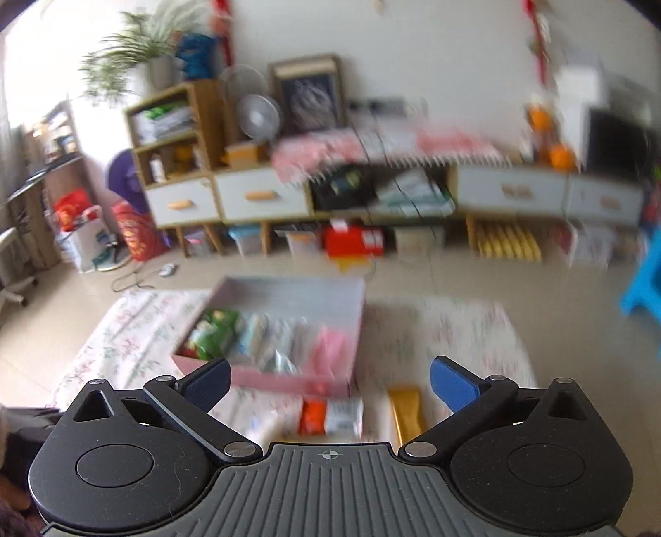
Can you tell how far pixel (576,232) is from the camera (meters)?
Somewhere near 0.944m.
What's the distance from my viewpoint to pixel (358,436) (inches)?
It's 12.3in away.
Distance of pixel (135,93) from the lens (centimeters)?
95.5cm or so.
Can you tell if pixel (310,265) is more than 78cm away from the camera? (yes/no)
yes
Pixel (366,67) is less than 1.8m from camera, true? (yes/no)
yes
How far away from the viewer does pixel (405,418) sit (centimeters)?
Estimated at 31.5cm.
